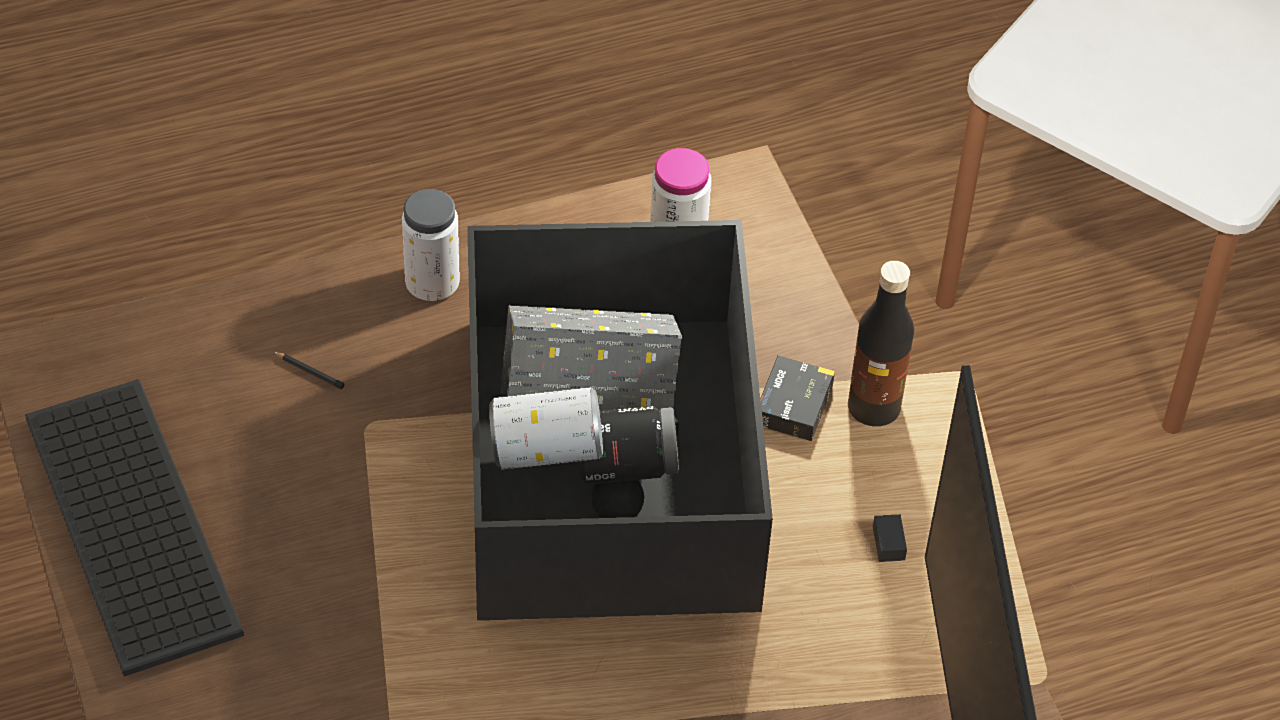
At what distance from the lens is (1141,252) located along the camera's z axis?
4.243 m

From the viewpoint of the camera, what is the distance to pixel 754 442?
2.957 m

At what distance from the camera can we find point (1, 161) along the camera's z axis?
4.284 meters

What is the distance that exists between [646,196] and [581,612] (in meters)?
0.597

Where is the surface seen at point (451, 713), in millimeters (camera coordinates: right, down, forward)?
(-193, 362, 2907)

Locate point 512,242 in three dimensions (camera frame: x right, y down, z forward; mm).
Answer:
(-139, -128, 3107)

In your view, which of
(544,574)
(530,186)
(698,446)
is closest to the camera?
(544,574)

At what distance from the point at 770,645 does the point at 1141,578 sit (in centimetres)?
106.0

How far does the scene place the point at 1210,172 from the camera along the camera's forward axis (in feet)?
12.216

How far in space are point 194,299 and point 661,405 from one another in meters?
0.575

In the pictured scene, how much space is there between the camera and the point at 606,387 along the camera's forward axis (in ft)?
9.950

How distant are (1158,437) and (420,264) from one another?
1.309m

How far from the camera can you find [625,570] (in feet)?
9.580

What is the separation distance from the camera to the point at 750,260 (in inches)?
129.82

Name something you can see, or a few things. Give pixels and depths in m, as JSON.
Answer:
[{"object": "box", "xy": [795, 397], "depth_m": 3.140}, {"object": "jar", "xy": [634, 446], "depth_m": 2.970}]

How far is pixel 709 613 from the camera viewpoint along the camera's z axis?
9.818 feet

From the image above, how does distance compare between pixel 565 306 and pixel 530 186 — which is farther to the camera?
pixel 530 186

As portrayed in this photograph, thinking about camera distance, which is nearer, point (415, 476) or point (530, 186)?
point (415, 476)
